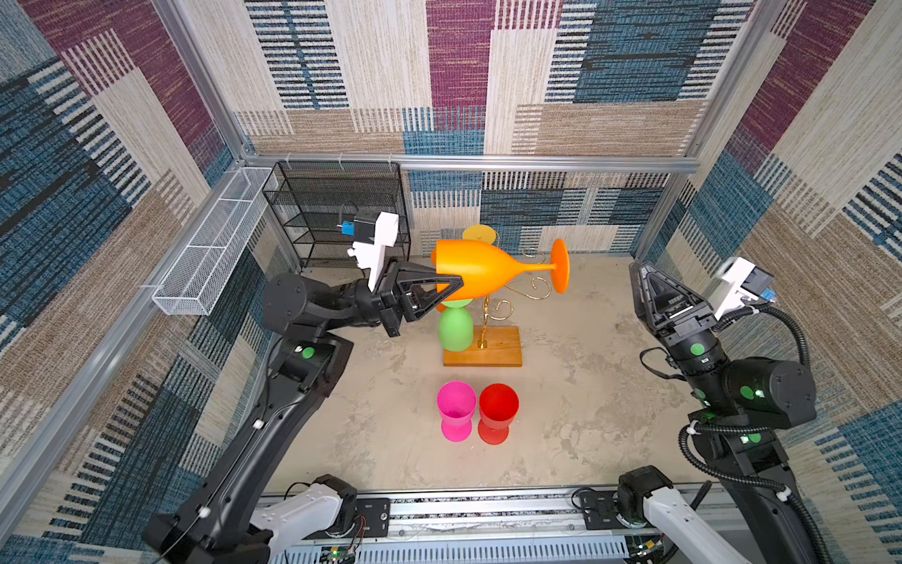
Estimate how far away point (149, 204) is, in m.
0.668
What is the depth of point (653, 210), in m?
1.128
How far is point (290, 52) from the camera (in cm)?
77.3
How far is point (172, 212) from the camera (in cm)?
72.8
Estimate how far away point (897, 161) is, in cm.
53.0
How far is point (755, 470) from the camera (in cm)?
42.4
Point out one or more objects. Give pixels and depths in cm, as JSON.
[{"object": "red plastic wine glass", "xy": [499, 403], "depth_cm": 78.0}, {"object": "pink plastic wine glass", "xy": [456, 400], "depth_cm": 81.6}, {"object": "white wire mesh basket", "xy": [193, 285], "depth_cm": 71.3}]
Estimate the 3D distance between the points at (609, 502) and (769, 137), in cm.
83.7
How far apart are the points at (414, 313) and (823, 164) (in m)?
0.773
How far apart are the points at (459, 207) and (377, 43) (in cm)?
48.3
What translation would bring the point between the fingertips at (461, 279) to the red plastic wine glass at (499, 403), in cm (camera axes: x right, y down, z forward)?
8.9, 25.7, 32.9
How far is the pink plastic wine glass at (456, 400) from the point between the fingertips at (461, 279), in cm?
45.1
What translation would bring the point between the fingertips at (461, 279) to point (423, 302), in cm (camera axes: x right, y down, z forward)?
-5.0, 2.9, 1.6
